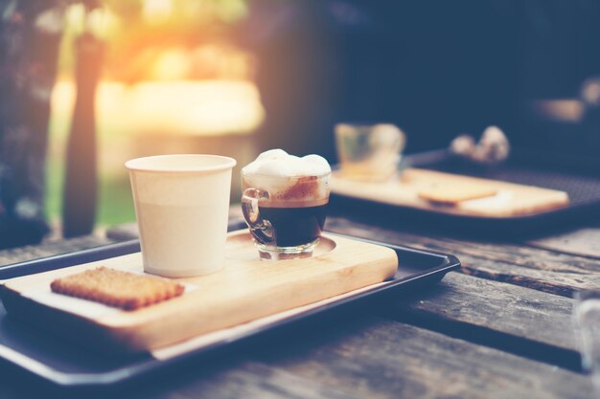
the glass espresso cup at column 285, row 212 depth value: 0.703 meters
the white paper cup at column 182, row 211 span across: 0.072 meters
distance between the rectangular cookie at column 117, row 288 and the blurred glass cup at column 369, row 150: 0.523 meters
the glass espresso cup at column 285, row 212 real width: 0.056 meters
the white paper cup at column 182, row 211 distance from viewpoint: 0.634 meters
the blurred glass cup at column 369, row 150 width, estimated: 0.057 meters
